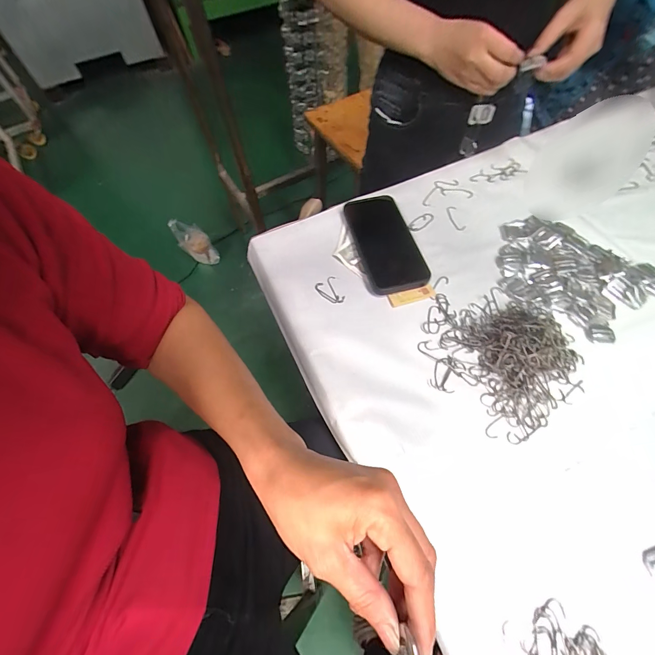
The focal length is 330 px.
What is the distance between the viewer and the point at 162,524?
27.3 centimetres

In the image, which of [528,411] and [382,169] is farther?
[382,169]

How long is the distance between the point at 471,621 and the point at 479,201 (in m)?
0.54

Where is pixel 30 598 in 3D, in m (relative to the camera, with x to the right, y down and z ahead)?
(-0.136, 0.124, 0.152)

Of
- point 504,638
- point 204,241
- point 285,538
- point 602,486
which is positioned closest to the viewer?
point 285,538

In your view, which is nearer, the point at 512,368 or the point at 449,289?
the point at 512,368

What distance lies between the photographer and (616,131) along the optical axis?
0.61 m

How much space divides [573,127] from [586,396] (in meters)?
0.54

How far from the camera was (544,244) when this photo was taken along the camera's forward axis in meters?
0.47

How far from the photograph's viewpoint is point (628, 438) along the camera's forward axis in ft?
1.15

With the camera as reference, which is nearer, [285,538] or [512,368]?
[285,538]

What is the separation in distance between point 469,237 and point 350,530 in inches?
17.53

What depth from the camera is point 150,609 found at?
9.74 inches

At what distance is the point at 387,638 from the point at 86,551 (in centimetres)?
17.9

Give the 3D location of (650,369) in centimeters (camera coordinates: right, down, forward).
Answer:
(37.3, 4.9, 38.5)

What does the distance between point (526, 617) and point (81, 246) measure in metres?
0.44

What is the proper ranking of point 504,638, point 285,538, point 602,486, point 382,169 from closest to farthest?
point 285,538 < point 504,638 < point 602,486 < point 382,169

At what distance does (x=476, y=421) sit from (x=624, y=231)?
16.31 inches

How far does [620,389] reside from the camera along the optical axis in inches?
14.81

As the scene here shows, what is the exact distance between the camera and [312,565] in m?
0.18

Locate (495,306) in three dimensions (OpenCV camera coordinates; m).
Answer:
(0.218, -0.027, 0.432)

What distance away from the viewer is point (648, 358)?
1.285ft

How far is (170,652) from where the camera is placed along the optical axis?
0.822 feet
